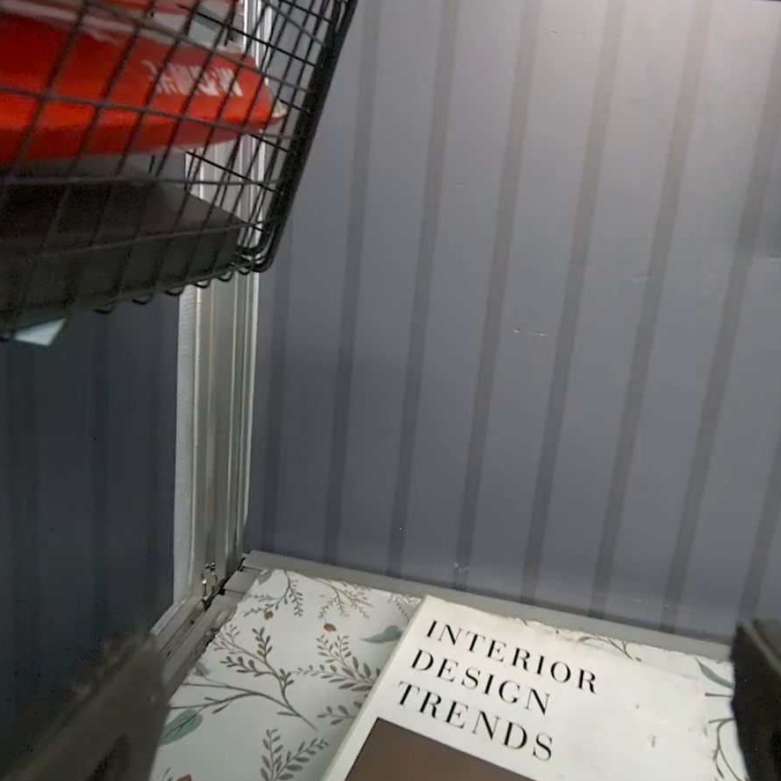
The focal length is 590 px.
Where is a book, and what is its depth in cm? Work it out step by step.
Position in the image: (515, 735)
Edges: (356, 720), (705, 720)
Size in pixels = 705 - 356 = 349 px
Physical size: about 17.9 cm
Distance = focal length * physical size / size in pixels = 590 * 17.9 / 349 = 30.3 cm
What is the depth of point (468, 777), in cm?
26.3
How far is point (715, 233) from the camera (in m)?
0.41
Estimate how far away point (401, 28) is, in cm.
41.5
